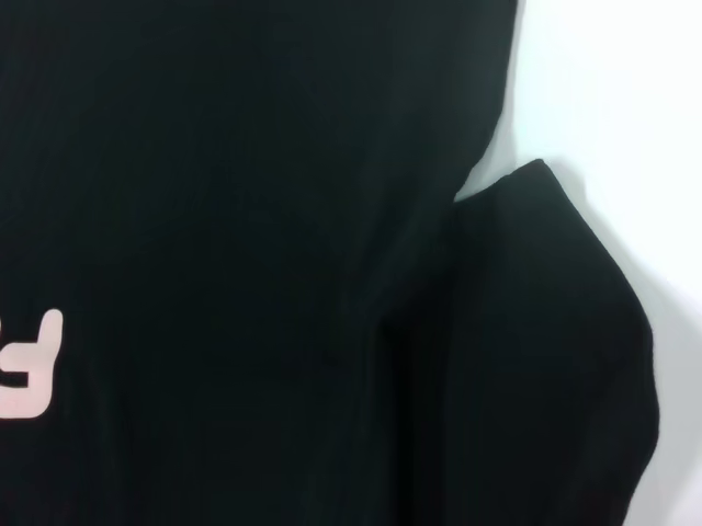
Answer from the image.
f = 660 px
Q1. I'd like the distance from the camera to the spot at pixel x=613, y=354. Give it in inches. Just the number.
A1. 8.4

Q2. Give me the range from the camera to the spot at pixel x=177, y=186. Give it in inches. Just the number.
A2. 11.9

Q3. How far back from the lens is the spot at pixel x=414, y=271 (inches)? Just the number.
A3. 9.6

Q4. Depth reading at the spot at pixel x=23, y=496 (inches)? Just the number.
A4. 10.5

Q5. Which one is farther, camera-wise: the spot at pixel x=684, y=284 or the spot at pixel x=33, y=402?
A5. spot at pixel x=33, y=402

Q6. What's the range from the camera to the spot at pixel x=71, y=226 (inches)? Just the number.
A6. 12.5

